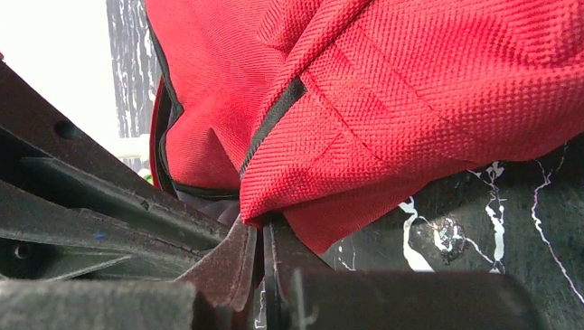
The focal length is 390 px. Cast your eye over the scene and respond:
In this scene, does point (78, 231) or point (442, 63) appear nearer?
point (442, 63)

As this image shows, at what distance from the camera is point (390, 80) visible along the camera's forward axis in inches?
3.73

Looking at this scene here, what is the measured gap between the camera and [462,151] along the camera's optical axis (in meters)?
0.095

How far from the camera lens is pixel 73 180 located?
139 mm

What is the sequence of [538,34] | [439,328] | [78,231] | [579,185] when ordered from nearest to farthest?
[439,328] → [538,34] → [78,231] → [579,185]

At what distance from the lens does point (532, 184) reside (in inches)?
6.90

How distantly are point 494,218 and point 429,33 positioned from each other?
131 mm

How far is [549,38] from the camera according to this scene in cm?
8.0

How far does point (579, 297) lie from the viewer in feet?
0.543

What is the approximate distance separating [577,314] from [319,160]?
0.141m

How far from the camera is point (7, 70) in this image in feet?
0.440

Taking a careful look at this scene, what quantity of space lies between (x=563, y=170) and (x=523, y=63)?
0.106 metres

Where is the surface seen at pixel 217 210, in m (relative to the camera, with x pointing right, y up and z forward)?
(-0.040, -0.024, 0.208)

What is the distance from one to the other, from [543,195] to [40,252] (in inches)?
8.31

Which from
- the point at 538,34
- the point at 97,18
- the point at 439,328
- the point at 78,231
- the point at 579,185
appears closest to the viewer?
the point at 439,328

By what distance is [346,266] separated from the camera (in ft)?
0.903

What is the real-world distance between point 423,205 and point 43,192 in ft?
0.603

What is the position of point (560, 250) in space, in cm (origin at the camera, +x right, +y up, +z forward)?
(11.1, -3.6, 16.9)

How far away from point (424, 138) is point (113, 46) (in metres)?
0.816

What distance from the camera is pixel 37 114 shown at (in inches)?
5.41

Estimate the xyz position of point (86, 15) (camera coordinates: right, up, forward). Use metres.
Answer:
(-0.431, 0.312, 0.787)

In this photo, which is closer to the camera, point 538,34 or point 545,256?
point 538,34
